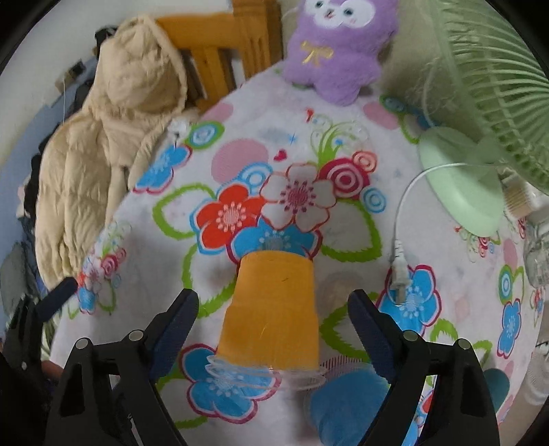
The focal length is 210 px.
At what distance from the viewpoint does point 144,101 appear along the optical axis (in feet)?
1.141

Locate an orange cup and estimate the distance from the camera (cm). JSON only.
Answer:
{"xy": [273, 308], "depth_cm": 11.3}

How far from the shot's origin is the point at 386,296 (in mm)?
162

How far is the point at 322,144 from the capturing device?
217mm

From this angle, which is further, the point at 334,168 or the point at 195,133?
the point at 195,133

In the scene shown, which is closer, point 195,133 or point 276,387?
point 276,387

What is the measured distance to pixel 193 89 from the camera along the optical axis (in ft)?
1.602

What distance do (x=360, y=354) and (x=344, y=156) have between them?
197 mm

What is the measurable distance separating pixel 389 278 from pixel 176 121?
1.839 feet

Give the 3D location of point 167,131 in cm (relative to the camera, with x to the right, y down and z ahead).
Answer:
(-26.6, -25.9, 44.0)

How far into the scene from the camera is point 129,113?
0.363m

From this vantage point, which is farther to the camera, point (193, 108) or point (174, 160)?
point (193, 108)

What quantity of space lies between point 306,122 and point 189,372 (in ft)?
0.962

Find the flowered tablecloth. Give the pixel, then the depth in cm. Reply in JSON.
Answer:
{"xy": [240, 161], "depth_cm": 21.4}

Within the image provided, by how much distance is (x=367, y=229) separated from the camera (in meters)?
0.182

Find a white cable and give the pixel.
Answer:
(399,246)

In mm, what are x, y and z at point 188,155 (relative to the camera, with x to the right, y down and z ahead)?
(-99, -94, 223)

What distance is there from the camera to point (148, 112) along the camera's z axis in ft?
1.339

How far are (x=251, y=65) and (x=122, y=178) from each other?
33.6cm

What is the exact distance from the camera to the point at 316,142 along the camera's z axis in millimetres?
218
